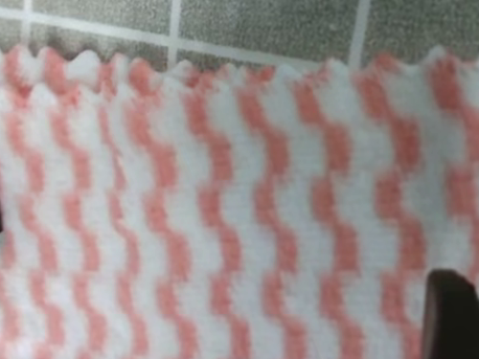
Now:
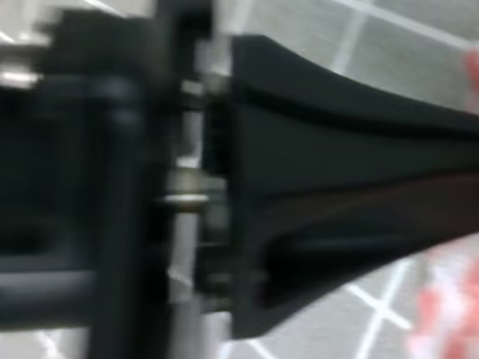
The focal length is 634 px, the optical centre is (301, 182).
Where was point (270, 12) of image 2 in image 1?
out of view
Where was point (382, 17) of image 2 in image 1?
out of view
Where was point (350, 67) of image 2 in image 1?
out of view
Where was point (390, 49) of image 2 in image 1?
out of view
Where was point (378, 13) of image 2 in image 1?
out of view
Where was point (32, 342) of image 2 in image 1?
out of view
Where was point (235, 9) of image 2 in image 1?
out of view
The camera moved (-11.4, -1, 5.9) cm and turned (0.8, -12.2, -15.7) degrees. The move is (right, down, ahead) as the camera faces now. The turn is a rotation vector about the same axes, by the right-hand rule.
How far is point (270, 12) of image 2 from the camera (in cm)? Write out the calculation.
In image 1: out of view, so can't triangulate
Depth by eye ≈ 21.0 cm
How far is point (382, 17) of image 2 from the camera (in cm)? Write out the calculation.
In image 1: out of view, so can't triangulate
Depth by eye ≈ 18.3 cm
